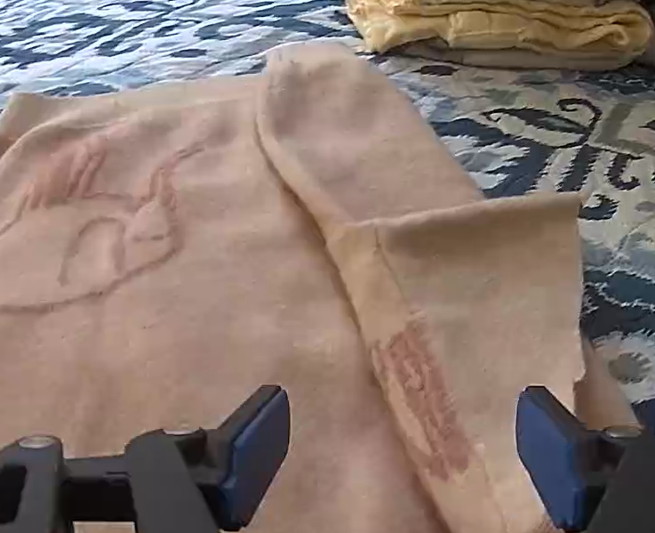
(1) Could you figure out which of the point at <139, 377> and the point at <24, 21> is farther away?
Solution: the point at <24, 21>
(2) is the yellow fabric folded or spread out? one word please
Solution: folded
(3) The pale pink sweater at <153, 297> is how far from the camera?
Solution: 32.2 cm
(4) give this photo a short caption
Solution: gripper over a pink garment on a bed
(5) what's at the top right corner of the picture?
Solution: a folded yellow cloth
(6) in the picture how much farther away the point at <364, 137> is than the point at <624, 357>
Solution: 10.3 cm
